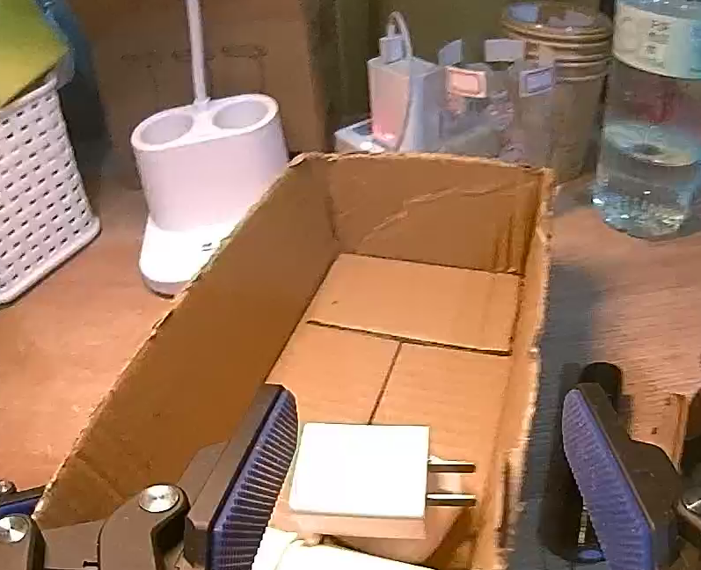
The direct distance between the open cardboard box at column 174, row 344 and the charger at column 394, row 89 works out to 205 millimetres.
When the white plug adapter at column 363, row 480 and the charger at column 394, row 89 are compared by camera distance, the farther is the charger.
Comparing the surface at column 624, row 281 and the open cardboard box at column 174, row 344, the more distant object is the surface at column 624, row 281.
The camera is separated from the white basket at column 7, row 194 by 275 millimetres.
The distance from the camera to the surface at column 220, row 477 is 88 millimetres.
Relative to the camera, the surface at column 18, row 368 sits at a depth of 266 millimetres.
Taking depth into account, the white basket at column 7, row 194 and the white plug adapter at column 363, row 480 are 265 millimetres apart.
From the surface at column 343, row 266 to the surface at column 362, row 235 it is 20 millimetres.
